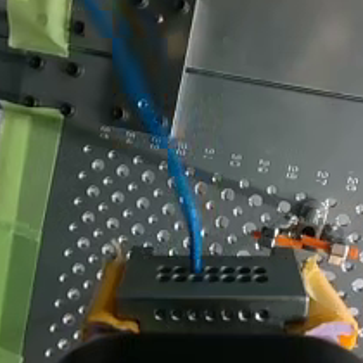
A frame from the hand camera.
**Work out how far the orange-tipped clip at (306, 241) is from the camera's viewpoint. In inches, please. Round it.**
8 in.

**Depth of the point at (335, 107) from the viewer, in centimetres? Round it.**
34 cm.

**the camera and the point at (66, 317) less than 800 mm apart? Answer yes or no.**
Yes.

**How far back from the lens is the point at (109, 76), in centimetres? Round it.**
38 cm.

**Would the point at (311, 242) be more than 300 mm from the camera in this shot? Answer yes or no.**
No.

